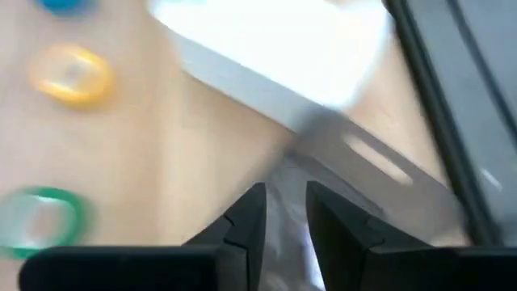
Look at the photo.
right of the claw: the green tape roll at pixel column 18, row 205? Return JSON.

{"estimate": false}

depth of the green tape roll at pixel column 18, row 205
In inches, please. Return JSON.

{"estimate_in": 8.8}

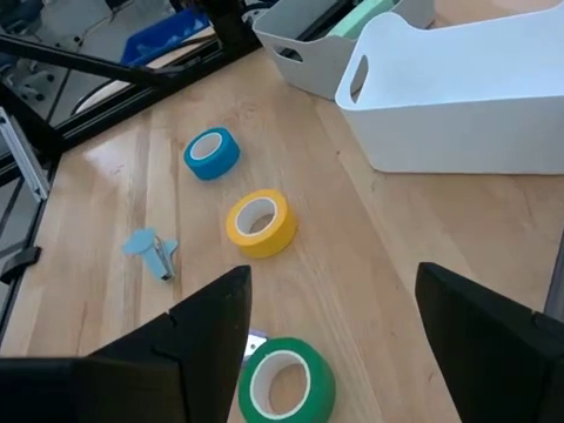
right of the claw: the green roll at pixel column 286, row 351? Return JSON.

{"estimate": false}

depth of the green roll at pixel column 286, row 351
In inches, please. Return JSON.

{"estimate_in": 10.1}

